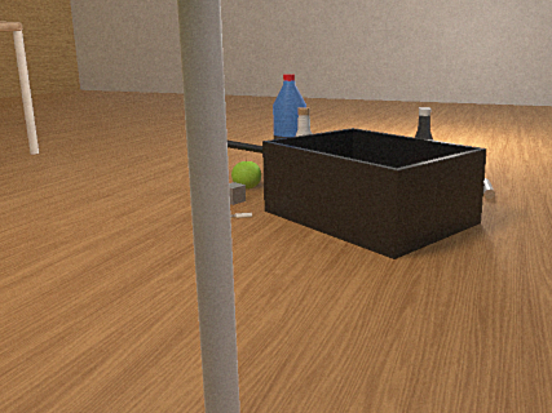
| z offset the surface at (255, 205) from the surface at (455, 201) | 0.26 metres |
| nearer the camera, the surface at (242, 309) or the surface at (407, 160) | the surface at (242, 309) |
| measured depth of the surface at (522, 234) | 1.05 metres |
